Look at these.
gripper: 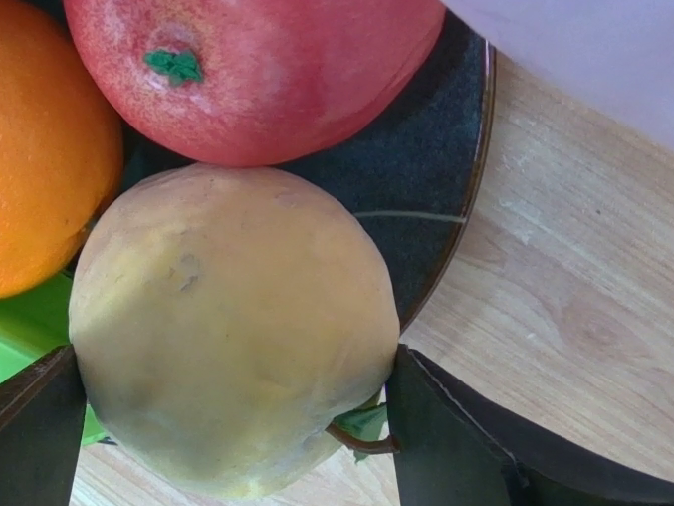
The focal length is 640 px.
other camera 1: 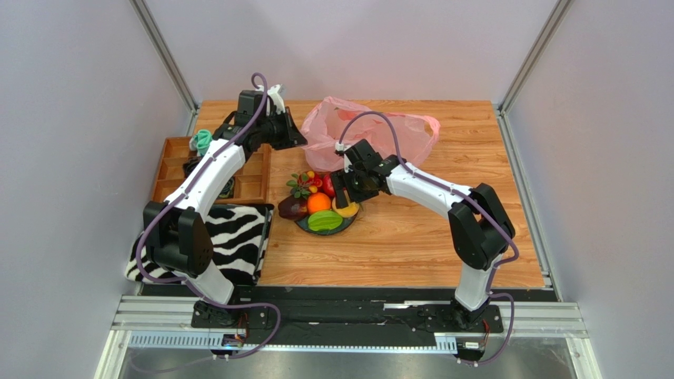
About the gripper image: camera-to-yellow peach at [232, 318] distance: 11.5 centimetres
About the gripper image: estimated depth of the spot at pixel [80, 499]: 24.5 centimetres
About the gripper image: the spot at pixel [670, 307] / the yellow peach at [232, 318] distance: 14.0 centimetres
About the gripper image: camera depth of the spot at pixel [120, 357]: 11.8 centimetres
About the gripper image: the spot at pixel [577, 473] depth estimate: 7.7 centimetres
